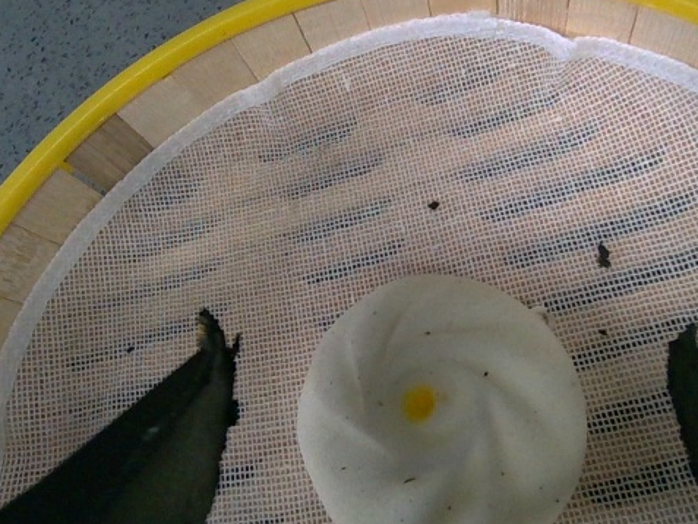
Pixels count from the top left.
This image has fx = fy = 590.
Input: Say the depth of the spot at pixel (212, 264).
Output: That's 6.4 inches.
Input: I'd like the distance from the camera to the spot at pixel (627, 106).
Output: It's about 5.4 inches away.
Input: i need the depth for the spot at pixel (78, 217)
Output: It's about 6.2 inches away.
Input: If you stretched a string from the spot at pixel (78, 217) straight to the spot at pixel (486, 327), how long would it be?
Output: Roughly 4.3 inches in a straight line.
Input: From this vantage point, how far off is the spot at pixel (486, 327)?
Output: I'd say 4.3 inches.
Input: How far off is the spot at pixel (230, 128) from whoever took this picture?
Output: Around 6.5 inches.
